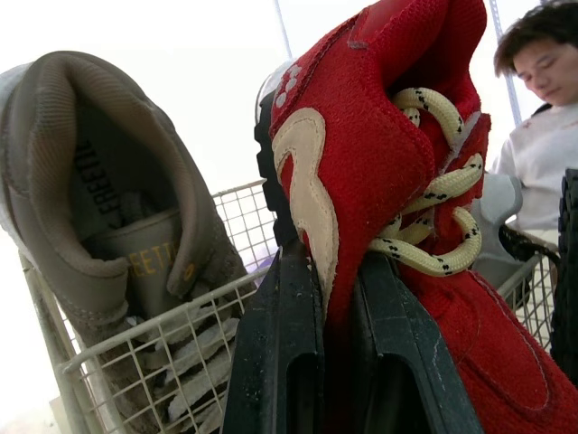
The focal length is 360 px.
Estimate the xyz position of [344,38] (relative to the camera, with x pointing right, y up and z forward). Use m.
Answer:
(0.012, 0.040, 0.080)

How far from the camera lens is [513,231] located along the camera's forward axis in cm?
21.5

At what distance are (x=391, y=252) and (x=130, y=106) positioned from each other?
0.12m

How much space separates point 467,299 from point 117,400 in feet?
0.53

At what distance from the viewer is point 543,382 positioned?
0.09 meters

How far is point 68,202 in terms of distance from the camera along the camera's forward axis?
5.47 inches

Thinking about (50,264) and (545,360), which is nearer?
(545,360)

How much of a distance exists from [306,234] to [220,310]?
0.401 feet

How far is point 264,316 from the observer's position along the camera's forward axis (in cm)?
6.5

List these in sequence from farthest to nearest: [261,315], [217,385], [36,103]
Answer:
1. [217,385]
2. [36,103]
3. [261,315]

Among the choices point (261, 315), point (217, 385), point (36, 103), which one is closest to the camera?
point (261, 315)

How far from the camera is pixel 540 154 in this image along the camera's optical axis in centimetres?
86.6

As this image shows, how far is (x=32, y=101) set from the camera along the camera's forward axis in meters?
0.12

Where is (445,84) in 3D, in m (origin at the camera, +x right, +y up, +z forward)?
(0.038, 0.033, 0.088)

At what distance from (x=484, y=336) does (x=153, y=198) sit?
0.489 ft

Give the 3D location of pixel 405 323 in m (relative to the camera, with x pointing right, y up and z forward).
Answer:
(0.020, -0.018, 0.062)

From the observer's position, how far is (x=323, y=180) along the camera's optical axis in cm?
7.2

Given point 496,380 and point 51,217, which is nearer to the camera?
point 496,380

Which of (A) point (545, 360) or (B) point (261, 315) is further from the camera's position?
(A) point (545, 360)

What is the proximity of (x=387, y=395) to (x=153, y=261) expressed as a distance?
0.13 meters

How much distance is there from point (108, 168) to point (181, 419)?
127mm

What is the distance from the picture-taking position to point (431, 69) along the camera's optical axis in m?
0.09

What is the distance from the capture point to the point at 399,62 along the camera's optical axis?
7.8cm
